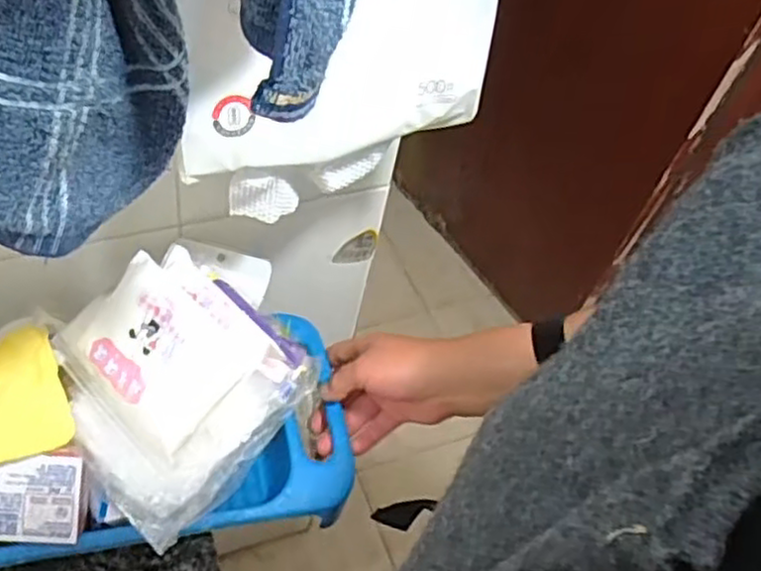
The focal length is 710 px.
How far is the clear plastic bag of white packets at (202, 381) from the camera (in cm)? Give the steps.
Edges: (251, 307), (88, 472)
Real size ~ 17.2 cm
Size in pixels = sqrt((251 - 88)**2 + (472 - 307)**2) = 232 px
Distance = focal length * real size / size in pixels = 710 * 17.2 / 232 = 52.6 cm
